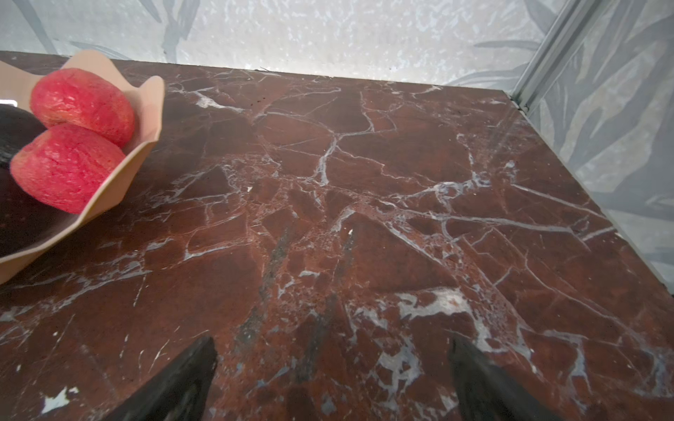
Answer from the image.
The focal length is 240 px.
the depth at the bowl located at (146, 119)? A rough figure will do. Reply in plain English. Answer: Measured from the camera, the bowl located at (146, 119) is 8 in away.
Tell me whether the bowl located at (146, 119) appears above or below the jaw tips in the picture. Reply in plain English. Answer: In the picture, the bowl located at (146, 119) is above the jaw tips.
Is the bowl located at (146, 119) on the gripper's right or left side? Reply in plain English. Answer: With the gripper as reference, the bowl located at (146, 119) sits to the left.
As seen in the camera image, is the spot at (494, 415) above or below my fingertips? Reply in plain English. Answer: In the camera image, the spot at (494, 415) is below the fingertips.
